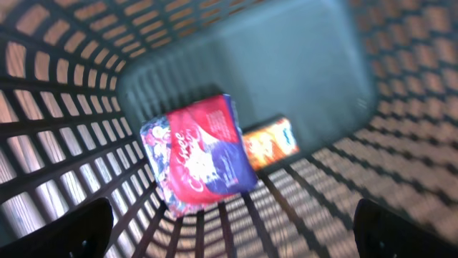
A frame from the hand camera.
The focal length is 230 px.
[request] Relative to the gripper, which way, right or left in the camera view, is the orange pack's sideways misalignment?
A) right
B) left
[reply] A
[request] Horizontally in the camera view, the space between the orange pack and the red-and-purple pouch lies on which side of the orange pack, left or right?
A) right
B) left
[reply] B
